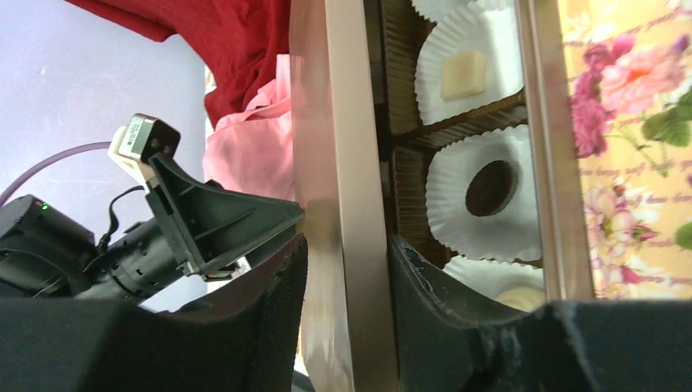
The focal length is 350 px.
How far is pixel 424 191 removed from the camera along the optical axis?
0.842 ft

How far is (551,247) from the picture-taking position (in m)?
0.171

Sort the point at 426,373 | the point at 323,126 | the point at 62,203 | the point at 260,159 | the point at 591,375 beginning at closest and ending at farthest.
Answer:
the point at 591,375
the point at 426,373
the point at 323,126
the point at 260,159
the point at 62,203

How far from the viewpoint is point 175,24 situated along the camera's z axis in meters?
0.591

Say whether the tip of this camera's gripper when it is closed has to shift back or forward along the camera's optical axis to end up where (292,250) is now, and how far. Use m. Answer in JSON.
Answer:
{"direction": "back", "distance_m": 0.028}

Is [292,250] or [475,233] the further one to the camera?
[475,233]

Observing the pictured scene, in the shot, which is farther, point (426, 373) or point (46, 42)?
point (46, 42)

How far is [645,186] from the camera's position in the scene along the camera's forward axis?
16.3cm

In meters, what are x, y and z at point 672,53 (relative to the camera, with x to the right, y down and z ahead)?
(0.144, -0.065, 0.156)

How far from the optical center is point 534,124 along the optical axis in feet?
0.561

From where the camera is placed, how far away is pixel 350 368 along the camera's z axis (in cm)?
12.6

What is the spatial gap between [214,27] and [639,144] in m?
0.588

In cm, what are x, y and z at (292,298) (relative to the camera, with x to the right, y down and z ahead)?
(-1.8, 3.1, 11.1)

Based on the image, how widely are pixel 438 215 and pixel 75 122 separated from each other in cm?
71.4

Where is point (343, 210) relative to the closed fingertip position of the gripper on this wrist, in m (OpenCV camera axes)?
(-0.002, -0.015, -0.019)

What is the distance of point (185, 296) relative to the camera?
0.727 metres

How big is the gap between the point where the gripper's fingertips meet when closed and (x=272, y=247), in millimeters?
174

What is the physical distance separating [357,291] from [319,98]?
0.298 feet

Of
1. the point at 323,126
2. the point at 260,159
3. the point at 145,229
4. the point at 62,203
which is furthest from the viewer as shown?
the point at 62,203

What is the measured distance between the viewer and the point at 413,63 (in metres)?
0.263

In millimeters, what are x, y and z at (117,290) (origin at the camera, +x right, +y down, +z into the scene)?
(-190, 74, 287)

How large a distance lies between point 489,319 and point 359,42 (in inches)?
4.56

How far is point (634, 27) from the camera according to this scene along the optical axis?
6.58 inches

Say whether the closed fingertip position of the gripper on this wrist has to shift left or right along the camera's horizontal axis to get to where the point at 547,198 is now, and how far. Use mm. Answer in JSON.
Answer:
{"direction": "right", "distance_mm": 97}

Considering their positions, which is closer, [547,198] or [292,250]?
[292,250]

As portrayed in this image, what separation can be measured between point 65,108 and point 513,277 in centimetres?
78.7

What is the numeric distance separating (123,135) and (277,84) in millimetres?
186
